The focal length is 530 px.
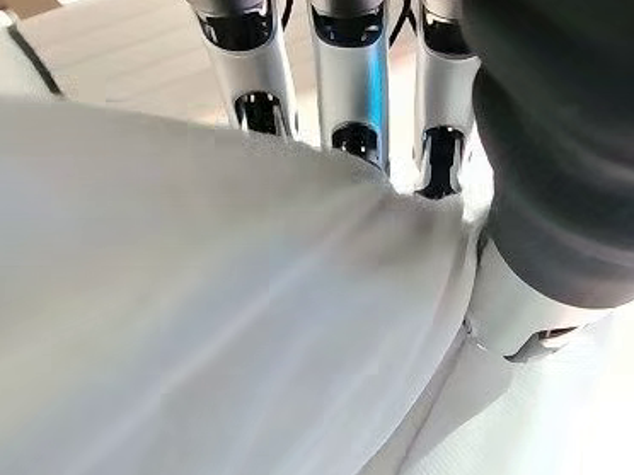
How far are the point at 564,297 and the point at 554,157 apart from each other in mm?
28

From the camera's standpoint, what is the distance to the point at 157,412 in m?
0.09

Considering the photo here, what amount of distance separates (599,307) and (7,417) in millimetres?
93

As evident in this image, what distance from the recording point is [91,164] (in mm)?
105

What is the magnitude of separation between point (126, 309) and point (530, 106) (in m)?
0.07

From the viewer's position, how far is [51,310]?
0.10m

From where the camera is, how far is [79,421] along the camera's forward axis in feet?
0.30

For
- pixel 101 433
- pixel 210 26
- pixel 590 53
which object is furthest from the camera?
pixel 210 26

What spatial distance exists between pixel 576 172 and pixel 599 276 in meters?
0.02

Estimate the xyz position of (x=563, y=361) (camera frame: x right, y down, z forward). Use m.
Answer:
(0.052, 0.026, 0.105)

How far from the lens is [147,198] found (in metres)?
0.10

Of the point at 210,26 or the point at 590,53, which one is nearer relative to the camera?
the point at 590,53

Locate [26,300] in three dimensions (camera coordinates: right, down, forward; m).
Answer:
(-0.049, 0.011, 0.100)

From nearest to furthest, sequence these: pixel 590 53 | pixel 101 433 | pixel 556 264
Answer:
1. pixel 590 53
2. pixel 556 264
3. pixel 101 433

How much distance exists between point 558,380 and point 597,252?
0.178 ft

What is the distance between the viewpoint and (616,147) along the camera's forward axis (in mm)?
46

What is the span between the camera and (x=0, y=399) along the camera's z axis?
9.2 cm

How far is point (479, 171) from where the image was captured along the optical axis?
0.11m

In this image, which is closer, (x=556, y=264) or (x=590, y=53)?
(x=590, y=53)

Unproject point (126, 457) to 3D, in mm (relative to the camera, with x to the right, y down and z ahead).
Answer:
(-30, 36, 91)

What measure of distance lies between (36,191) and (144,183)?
1.8cm

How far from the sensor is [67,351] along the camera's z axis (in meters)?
0.10
